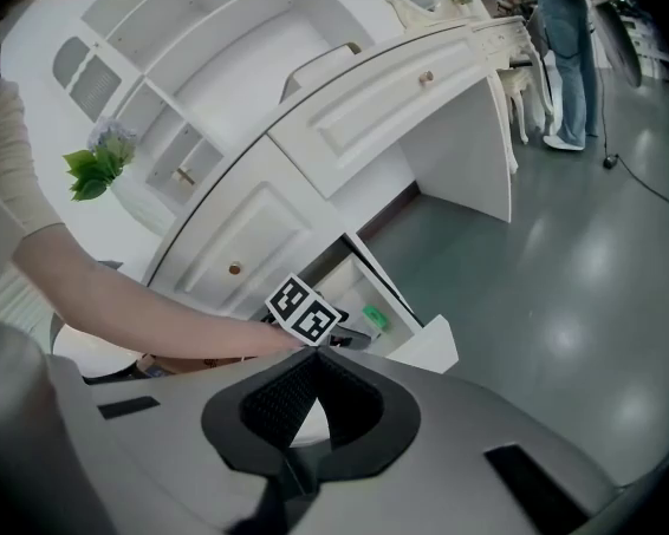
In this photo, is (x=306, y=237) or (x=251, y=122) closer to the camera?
(x=306, y=237)

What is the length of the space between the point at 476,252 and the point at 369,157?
2.143 ft

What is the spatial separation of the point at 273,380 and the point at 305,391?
0.033 metres

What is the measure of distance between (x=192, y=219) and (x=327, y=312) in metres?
0.260

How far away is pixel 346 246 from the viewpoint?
1.546ft

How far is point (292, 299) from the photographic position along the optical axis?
0.240 m

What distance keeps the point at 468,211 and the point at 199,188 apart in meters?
1.029

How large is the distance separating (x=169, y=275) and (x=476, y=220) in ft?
3.579

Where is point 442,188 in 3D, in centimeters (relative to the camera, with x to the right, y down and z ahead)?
(58.2, -41.3, 82.4)

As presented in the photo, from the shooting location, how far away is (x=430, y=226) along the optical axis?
2.794 ft

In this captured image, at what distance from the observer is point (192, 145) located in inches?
19.40

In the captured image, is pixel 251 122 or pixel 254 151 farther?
pixel 251 122

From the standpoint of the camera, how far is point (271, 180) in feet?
0.808

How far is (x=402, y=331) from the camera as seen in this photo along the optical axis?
0.342 metres

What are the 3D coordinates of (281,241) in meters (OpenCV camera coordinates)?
(-0.093, -0.046, 0.305)

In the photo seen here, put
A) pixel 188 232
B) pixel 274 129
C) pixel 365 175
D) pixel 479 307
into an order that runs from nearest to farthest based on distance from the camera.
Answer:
pixel 274 129, pixel 188 232, pixel 479 307, pixel 365 175

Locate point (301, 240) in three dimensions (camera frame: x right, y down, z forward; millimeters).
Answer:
(-59, -49, 316)

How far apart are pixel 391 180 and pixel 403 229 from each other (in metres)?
0.293

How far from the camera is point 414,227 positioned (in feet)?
3.007

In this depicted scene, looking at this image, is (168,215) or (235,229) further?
(168,215)

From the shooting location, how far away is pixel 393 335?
1.145ft

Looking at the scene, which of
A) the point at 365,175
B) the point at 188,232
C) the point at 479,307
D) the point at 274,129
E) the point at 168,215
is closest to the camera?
the point at 274,129

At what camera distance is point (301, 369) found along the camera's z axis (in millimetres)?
91
